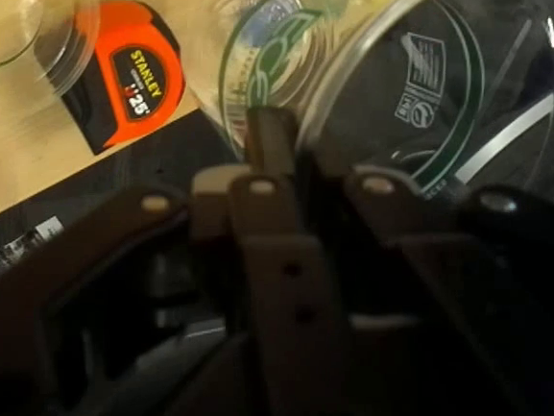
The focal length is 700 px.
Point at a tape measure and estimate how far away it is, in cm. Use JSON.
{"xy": [122, 100], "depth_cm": 41.1}
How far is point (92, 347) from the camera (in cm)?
10.4
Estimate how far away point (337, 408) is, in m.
0.07
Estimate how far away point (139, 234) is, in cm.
11.2
